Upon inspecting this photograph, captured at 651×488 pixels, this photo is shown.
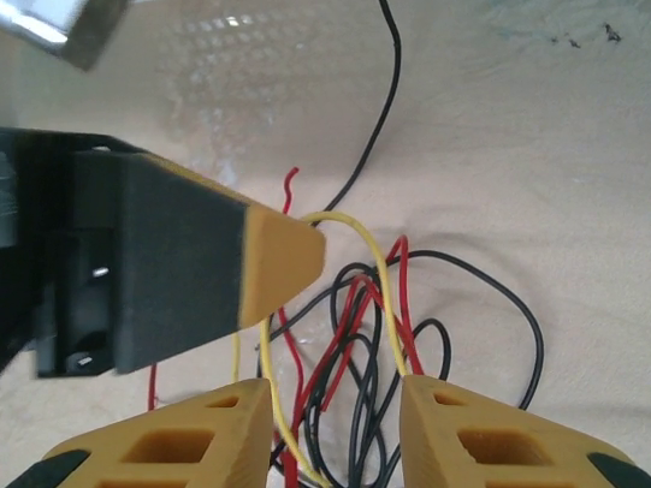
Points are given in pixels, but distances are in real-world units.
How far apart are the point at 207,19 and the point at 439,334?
0.801 ft

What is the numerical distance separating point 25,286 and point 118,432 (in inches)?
2.30

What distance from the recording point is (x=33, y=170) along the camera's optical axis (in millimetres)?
103

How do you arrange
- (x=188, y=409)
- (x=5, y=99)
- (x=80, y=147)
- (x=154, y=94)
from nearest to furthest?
1. (x=188, y=409)
2. (x=80, y=147)
3. (x=154, y=94)
4. (x=5, y=99)

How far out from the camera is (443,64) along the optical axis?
0.247 metres

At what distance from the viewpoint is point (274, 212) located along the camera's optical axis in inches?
5.33

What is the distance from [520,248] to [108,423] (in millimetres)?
277

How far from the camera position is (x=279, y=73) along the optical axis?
0.928ft

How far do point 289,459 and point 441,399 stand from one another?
198mm

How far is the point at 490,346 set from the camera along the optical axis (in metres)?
0.231

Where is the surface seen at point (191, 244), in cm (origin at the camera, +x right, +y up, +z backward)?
(-3.5, 0.0, -12.4)

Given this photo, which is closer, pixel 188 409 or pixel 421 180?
pixel 188 409

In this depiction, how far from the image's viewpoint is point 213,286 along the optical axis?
0.420 ft

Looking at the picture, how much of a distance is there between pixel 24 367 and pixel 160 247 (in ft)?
0.974

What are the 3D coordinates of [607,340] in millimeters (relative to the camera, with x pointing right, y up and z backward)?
(128, -44, -213)

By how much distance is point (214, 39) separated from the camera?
30.2 centimetres

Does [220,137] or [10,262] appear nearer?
[10,262]

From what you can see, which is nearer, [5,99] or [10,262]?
[10,262]

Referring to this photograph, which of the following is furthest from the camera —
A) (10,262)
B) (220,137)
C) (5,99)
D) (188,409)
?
(5,99)

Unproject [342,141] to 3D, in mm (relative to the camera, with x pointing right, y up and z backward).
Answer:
(10, 58, -266)

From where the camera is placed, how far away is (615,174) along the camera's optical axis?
21.5 cm

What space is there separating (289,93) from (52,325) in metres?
0.198

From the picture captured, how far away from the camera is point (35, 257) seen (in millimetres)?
112
